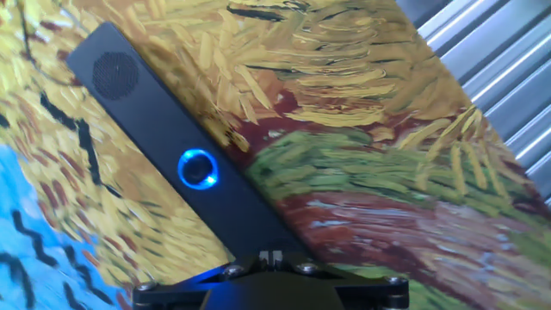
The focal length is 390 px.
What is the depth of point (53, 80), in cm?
41.0
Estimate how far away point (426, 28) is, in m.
0.424
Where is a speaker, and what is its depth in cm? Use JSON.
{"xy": [159, 125], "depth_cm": 35.8}
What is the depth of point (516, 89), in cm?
42.6
